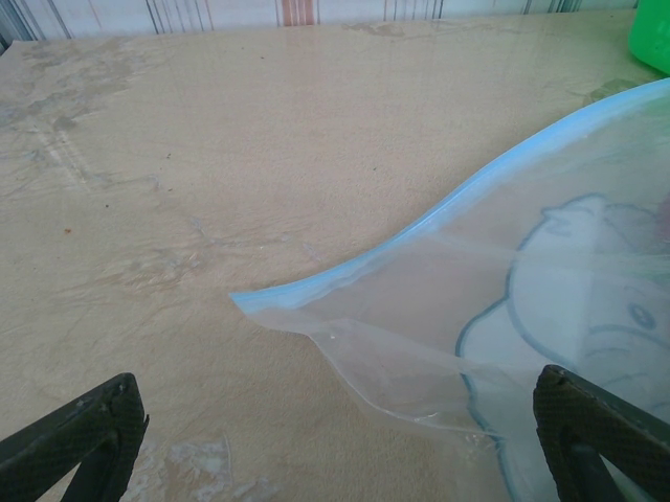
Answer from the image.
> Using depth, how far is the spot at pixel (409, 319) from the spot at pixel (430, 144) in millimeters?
125 millimeters.
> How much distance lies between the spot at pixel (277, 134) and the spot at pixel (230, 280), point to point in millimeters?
115 millimeters.
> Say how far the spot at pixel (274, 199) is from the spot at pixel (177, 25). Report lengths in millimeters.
284 millimeters.
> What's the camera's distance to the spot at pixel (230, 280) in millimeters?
195 millimeters.
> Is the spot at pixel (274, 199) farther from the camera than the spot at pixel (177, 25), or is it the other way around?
The spot at pixel (177, 25).
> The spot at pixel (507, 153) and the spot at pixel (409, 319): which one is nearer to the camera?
The spot at pixel (409, 319).
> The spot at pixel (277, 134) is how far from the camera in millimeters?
266 millimeters.
